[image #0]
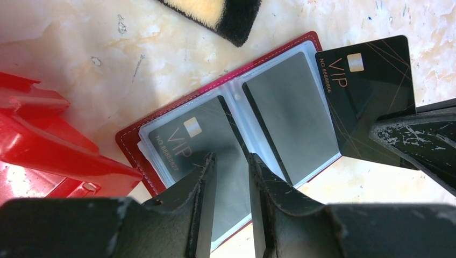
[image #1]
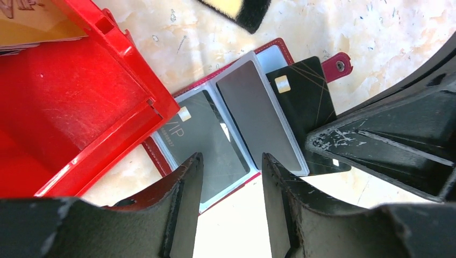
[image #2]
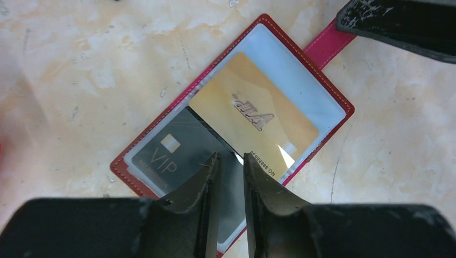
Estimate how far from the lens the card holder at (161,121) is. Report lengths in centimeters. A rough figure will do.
17
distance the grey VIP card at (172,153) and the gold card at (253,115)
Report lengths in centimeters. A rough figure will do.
6
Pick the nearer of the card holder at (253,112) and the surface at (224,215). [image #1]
card holder at (253,112)
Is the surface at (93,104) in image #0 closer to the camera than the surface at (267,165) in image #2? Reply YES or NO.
YES
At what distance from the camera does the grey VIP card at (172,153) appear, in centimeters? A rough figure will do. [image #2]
16
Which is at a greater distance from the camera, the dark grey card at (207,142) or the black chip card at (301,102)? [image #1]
dark grey card
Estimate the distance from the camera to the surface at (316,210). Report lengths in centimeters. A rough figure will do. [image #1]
6
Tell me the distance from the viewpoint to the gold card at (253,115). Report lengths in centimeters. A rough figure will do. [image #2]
17
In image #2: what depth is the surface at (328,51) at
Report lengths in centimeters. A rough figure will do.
18
